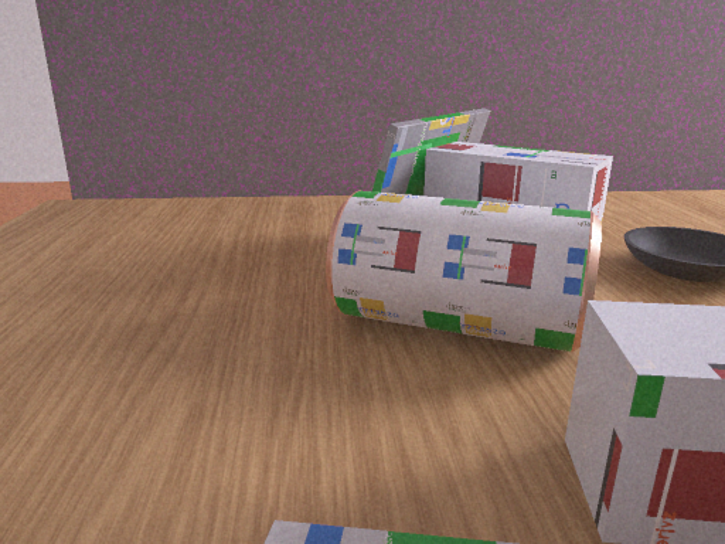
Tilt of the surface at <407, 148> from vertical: 16 degrees
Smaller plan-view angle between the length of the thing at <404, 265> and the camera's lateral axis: 20 degrees
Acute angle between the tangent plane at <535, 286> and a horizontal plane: 77 degrees
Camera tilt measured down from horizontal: 21 degrees
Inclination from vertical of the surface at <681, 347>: 90 degrees
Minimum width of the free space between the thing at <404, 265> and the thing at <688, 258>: 8 cm
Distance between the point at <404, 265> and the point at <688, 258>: 24 cm
